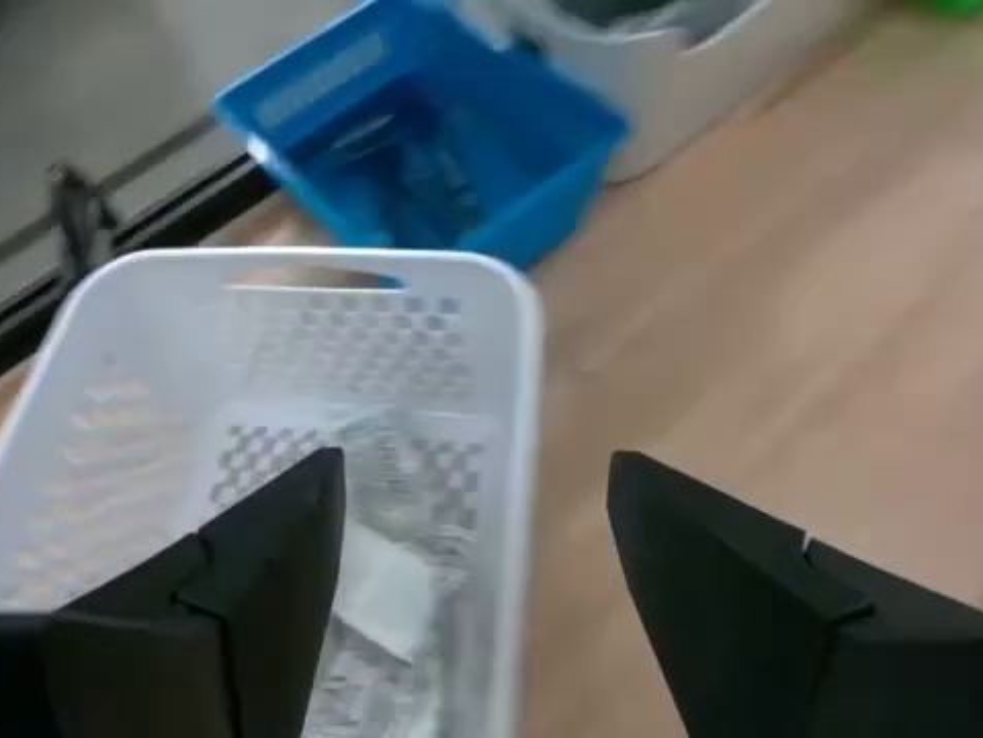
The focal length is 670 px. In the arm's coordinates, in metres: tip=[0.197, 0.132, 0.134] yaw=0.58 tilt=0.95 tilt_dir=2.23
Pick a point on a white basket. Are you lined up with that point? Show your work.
White basket: at (203, 370)
Spot straight below the gripper: (484, 573)
Gap right in the image ≈ -0.104 m
Gap up in the image ≈ 0.099 m
Image right, in the arm's axes = (cos(yaw), sin(yaw)) = (cos(0.58), sin(0.58)) = (0.836, 0.548)
Image up, in the arm's axes = (-sin(yaw), cos(yaw)) = (-0.548, 0.836)
Move = gap right × image right + gap up × image up = -0.104 × (0.836, 0.548) + 0.099 × (-0.548, 0.836) = (-0.141, 0.026) m
New position = tip + move = (0.197, 0.132) + (-0.141, 0.026) = (0.056, 0.158) m
Length of the move = √((-0.141)² + 0.026²) = 0.143 m
Lined up (within 0.02 m)? 0.143 ≥ 0.02, so no
